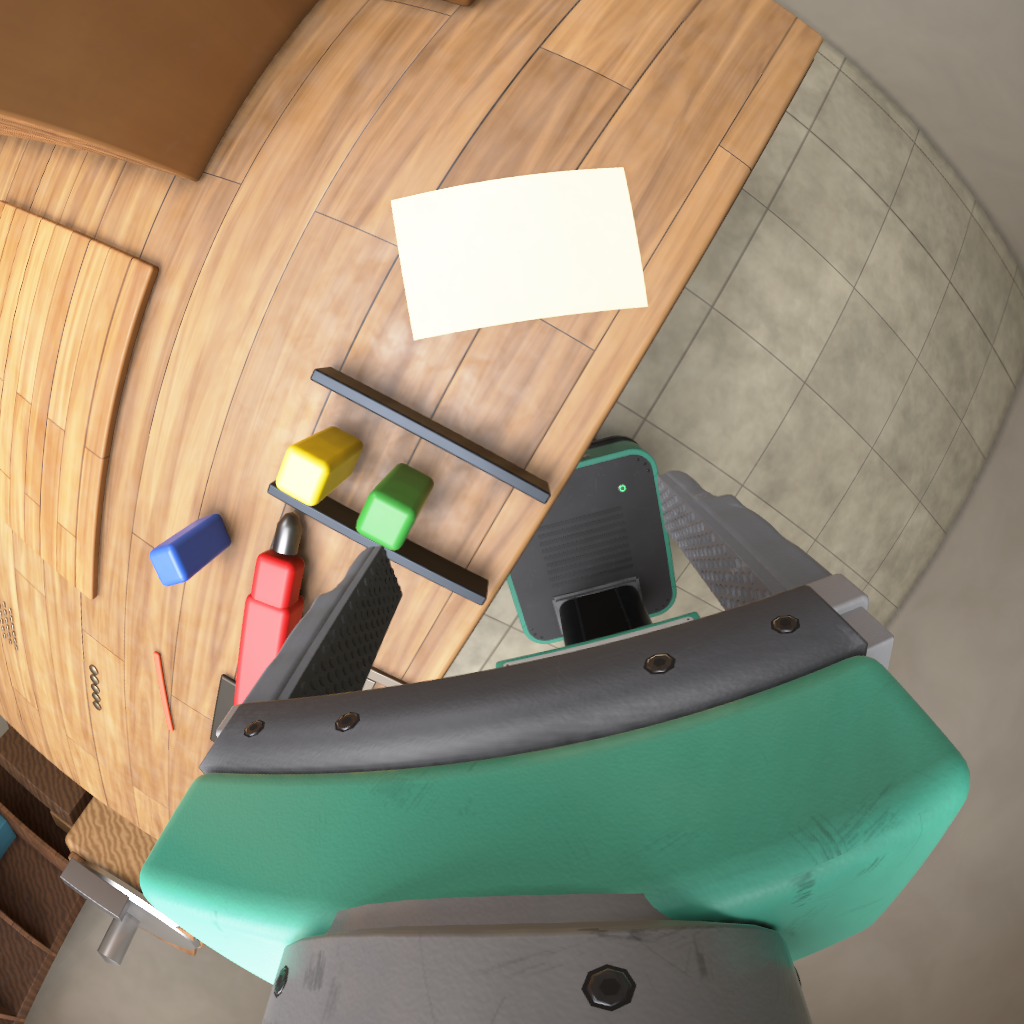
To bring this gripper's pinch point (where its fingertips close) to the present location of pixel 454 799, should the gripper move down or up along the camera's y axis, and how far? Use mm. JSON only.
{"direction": "down", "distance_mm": 24}

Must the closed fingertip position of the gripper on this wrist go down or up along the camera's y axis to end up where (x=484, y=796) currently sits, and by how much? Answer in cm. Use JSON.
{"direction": "down", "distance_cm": 2.4}

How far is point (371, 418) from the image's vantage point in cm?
55.9

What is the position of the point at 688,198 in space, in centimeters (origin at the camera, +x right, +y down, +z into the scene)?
(21.4, -38.1, 46.3)

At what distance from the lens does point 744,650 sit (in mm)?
61

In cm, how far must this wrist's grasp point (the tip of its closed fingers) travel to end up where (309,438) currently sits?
38.2

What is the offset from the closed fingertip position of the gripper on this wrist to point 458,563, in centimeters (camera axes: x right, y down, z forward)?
(-7.6, 5.8, 43.9)

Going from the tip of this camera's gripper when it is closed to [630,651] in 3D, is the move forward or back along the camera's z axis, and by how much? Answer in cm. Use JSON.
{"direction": "back", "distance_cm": 11.6}

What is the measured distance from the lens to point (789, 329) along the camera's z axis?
1.286 m

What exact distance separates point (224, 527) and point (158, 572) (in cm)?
12.8

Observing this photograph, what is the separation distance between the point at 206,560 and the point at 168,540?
6.0 centimetres

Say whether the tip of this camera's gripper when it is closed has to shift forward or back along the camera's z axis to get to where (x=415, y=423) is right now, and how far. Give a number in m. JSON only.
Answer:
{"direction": "forward", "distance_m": 0.327}

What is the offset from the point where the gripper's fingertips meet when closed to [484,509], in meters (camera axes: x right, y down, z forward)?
(-0.039, -0.013, 0.413)

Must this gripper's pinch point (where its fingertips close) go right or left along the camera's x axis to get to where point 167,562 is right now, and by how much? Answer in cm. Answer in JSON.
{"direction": "left", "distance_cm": 43.8}

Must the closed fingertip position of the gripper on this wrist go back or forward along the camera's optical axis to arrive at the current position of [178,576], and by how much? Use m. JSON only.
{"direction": "forward", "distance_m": 0.307}

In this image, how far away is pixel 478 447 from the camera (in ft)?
1.818

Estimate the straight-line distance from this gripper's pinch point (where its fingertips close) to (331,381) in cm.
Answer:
40.5

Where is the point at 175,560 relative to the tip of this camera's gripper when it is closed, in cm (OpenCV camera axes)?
(-42.4, 5.0, 30.2)

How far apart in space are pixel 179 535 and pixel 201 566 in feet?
0.167

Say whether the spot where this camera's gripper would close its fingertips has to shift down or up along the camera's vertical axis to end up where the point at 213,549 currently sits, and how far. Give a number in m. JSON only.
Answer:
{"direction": "down", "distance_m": 0.041}
